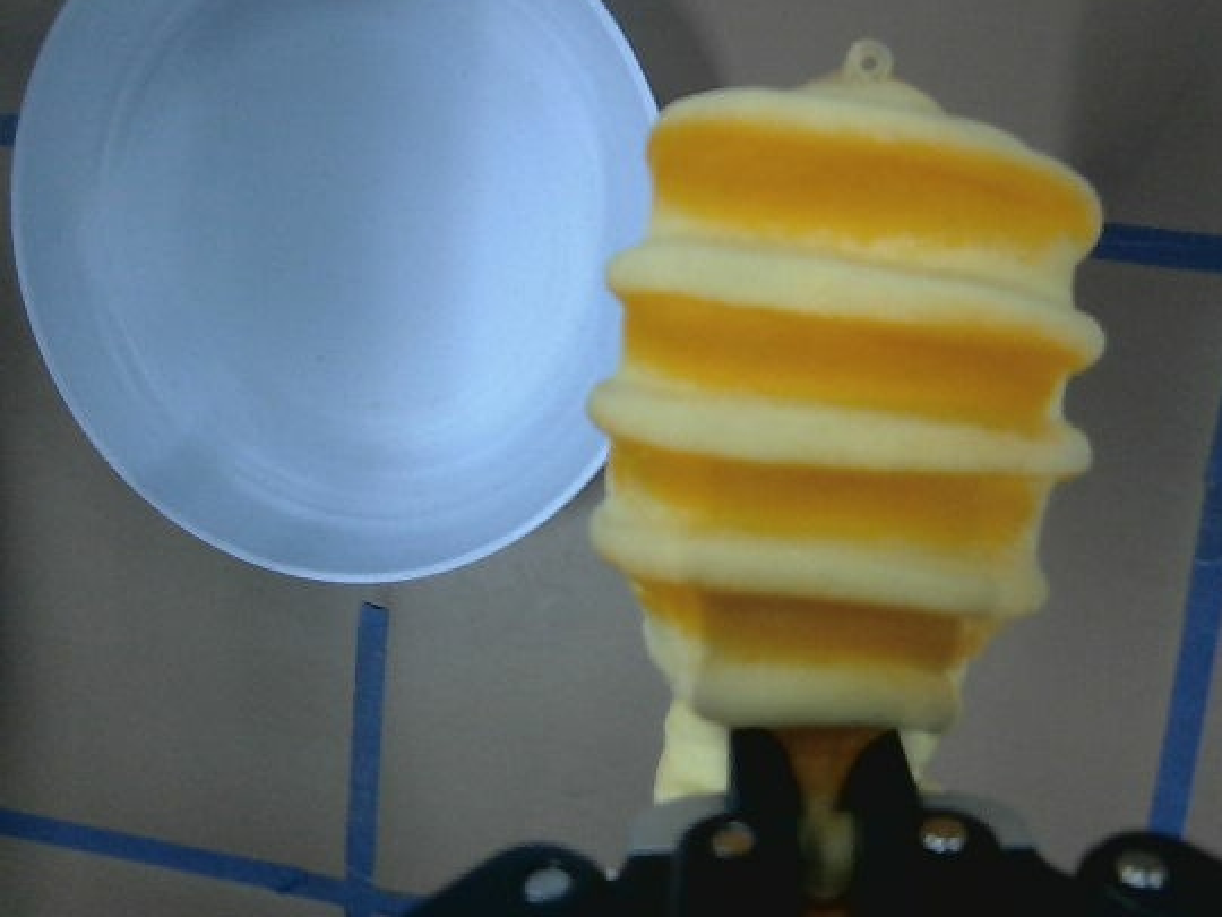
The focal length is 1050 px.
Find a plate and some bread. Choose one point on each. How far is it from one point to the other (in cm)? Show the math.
Plate: at (317, 216), depth ≈ 31.9 cm
Bread: at (852, 417), depth ≈ 12.4 cm
Gap across the image ≈ 14.9 cm
Depth gap = 31.9 − 12.4 = 19.5 cm
Distance = √(gap across the image² + depth gap²) = √(14.9² + 19.5²) = 24.5 cm
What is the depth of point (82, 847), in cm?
36.5
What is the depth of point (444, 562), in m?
0.299
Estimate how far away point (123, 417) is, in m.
0.315
